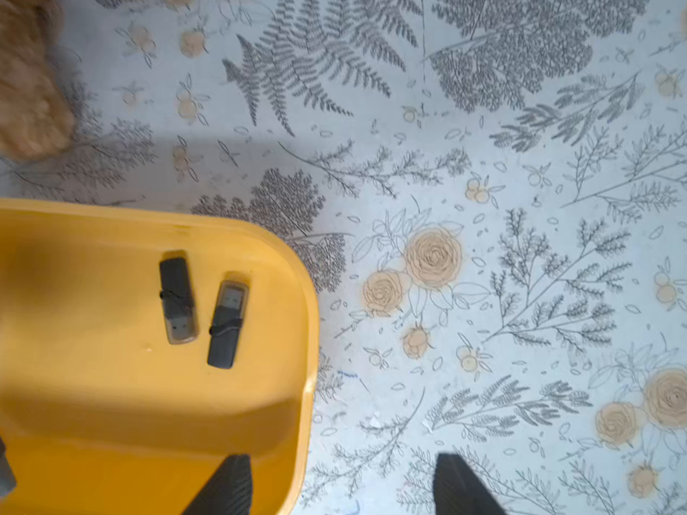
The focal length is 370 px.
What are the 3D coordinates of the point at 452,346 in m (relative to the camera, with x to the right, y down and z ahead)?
(0.075, 0.057, 0.250)

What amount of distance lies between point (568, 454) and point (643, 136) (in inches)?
8.19

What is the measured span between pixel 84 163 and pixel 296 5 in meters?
0.185

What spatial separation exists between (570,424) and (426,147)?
0.202 m

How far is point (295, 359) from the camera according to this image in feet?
0.820

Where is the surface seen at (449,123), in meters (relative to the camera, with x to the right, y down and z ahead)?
(0.073, -0.087, 0.256)

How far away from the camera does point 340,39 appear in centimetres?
26.0

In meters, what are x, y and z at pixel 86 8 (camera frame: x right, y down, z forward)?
(-0.186, -0.167, 0.267)

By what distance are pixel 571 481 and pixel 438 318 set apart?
13.6 centimetres

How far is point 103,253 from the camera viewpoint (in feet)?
0.843

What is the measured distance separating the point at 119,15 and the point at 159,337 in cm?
21.8

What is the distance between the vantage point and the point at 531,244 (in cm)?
25.1

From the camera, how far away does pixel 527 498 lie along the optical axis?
245 mm

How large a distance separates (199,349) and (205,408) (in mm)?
38

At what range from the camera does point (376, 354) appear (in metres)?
0.252

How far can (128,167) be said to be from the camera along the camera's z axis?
261 millimetres

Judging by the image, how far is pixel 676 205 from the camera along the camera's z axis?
24.9cm

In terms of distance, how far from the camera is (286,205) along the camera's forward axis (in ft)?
0.843
